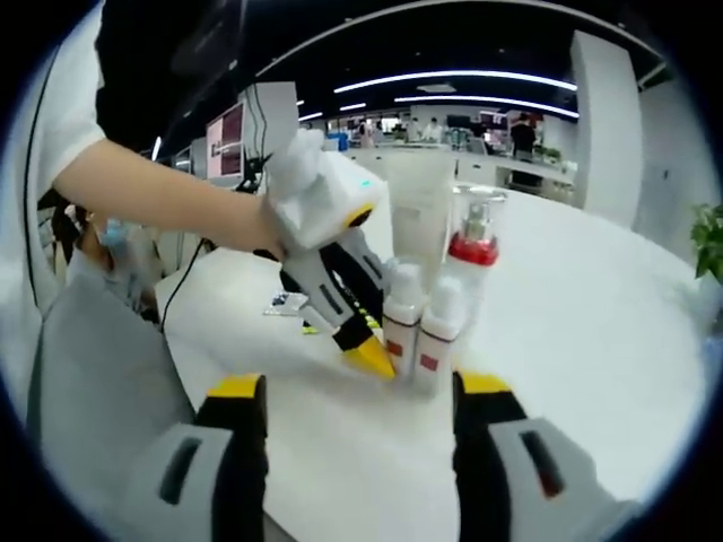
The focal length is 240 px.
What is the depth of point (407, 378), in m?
0.20
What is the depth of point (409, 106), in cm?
451.5
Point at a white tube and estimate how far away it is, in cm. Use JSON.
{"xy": [404, 299], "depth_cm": 15.7}
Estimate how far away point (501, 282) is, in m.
0.32
